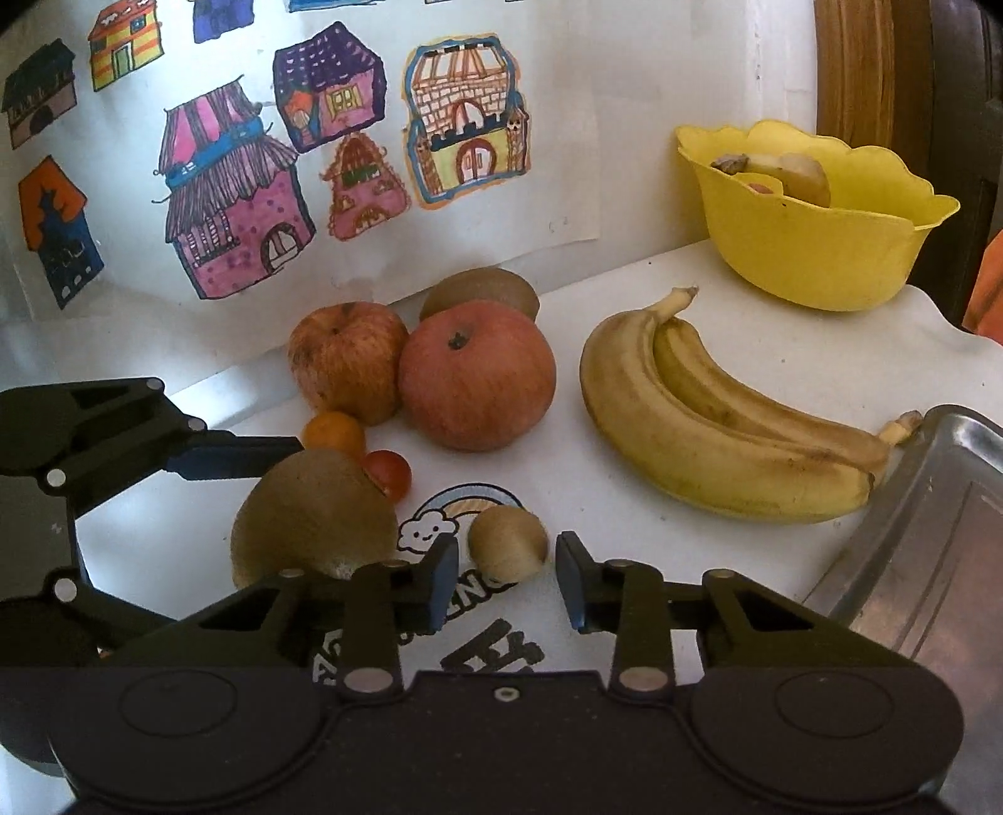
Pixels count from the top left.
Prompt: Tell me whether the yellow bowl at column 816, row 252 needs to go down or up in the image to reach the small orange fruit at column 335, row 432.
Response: down

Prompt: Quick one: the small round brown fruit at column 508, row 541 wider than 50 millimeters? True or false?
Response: false

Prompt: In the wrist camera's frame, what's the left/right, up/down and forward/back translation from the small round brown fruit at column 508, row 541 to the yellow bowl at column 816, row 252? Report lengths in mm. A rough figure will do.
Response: 186 millimeters right, 142 millimeters up and 80 millimeters forward

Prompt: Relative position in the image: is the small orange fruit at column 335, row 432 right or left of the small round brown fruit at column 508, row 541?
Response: left

